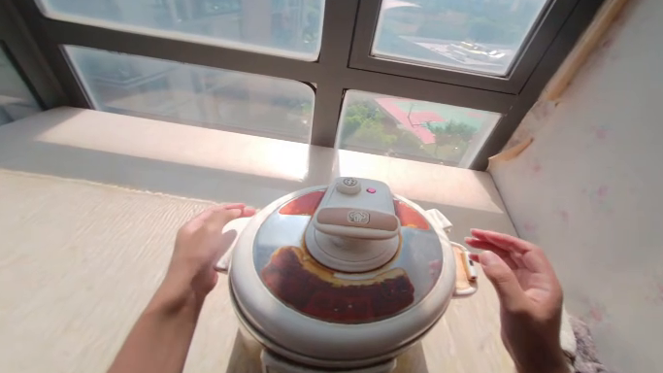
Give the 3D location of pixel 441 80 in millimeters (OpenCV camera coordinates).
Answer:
(276, -351, 685)

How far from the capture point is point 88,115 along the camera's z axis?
98.8cm

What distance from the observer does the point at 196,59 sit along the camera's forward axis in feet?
4.70

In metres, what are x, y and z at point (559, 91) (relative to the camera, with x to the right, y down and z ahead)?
(0.492, -0.266, 0.556)

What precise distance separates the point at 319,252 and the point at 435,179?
59.4cm

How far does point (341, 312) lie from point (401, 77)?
672 mm

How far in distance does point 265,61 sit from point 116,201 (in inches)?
22.40

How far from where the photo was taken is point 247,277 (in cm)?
33.9

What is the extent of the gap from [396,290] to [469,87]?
65.7 cm

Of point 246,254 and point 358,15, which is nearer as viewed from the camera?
point 246,254

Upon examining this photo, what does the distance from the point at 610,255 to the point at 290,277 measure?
47.6cm

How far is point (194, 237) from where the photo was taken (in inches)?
14.65

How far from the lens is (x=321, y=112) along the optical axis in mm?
844

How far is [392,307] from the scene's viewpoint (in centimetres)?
31.3

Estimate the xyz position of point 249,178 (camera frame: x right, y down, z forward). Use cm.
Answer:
(-18.9, -2.9, 76.0)

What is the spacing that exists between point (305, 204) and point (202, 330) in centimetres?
30.0

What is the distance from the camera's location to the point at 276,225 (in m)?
0.39

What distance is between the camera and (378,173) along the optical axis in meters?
0.85

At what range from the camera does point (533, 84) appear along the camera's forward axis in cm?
64.4
